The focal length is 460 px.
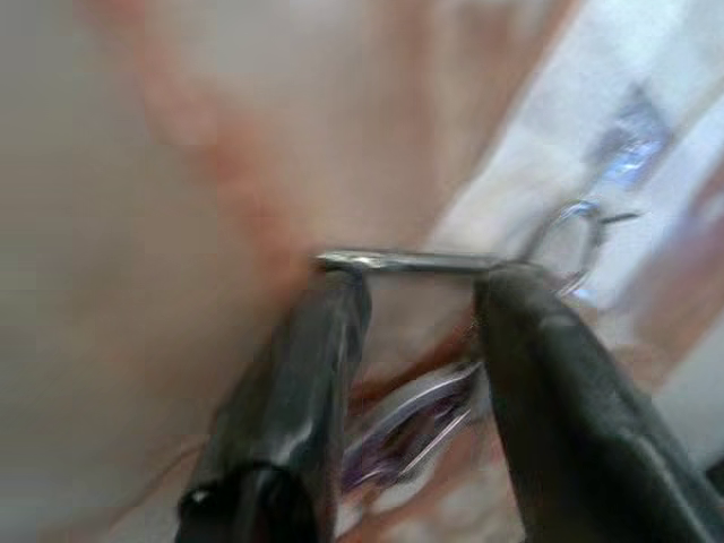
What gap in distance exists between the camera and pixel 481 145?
0.350 feet

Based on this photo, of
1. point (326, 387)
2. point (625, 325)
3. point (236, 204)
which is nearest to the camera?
point (326, 387)

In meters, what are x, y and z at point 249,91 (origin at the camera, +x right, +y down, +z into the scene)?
(-0.018, -0.029, 0.077)

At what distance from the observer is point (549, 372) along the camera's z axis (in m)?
0.06

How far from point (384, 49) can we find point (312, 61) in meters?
0.01

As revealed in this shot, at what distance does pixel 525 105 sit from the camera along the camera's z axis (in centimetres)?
10.7

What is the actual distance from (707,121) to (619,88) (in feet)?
0.15

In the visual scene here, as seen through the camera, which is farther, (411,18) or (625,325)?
(625,325)

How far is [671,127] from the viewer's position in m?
0.14

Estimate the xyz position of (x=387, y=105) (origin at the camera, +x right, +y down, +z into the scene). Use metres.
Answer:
(0.006, -0.032, 0.090)

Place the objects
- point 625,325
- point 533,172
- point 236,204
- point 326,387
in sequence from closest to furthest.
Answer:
point 326,387 → point 236,204 → point 533,172 → point 625,325

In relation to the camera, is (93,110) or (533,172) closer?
(93,110)

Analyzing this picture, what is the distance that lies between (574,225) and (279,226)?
0.299 feet

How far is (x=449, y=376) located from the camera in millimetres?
128

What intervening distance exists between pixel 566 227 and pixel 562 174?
0.70 inches

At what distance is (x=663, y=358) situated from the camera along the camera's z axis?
0.22 metres

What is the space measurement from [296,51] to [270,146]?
17 millimetres

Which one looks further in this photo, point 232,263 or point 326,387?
point 232,263

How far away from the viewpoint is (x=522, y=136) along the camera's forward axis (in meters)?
0.11

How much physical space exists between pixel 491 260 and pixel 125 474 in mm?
101

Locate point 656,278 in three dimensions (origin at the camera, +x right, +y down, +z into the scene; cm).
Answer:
(11.8, 0.5, 17.8)

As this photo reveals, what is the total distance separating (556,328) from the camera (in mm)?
68

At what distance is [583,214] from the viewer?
0.439ft
